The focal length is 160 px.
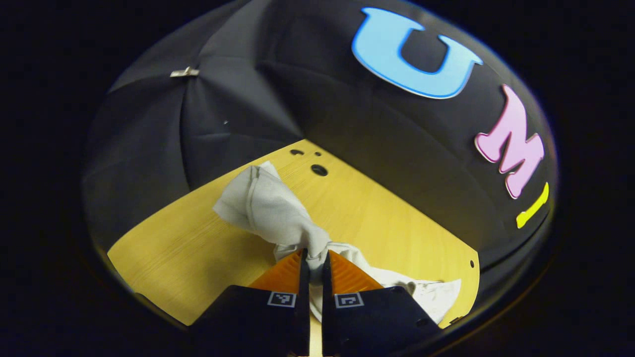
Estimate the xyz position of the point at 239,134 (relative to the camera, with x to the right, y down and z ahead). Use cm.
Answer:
(-28.3, -19.3, 51.3)

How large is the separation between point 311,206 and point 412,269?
1.127ft

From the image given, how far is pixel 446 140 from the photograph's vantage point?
27.9cm

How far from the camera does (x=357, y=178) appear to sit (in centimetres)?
55.3

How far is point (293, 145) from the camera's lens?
585 millimetres

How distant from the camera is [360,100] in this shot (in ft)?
1.086

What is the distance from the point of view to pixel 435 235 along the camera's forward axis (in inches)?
17.38

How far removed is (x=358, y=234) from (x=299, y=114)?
425 mm

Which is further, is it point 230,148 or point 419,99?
point 230,148

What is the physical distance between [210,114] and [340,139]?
18.09 inches

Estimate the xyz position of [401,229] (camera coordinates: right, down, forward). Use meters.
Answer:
(0.257, 0.170, 0.415)

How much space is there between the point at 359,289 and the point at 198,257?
0.844ft

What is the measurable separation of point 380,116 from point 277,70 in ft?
1.068

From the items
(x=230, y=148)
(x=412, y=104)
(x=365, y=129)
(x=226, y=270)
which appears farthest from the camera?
(x=230, y=148)

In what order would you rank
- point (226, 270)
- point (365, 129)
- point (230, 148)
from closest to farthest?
point (226, 270), point (365, 129), point (230, 148)

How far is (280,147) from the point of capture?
0.582 m

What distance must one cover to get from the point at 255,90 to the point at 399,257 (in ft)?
2.297

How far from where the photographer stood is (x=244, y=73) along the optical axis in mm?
358

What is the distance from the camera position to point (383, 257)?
1.047ft

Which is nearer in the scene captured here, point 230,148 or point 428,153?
point 428,153

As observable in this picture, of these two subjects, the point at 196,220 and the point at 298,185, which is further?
the point at 298,185

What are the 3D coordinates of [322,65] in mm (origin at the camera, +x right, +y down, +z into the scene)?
(13, -322, 294)

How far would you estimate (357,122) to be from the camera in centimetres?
38.5
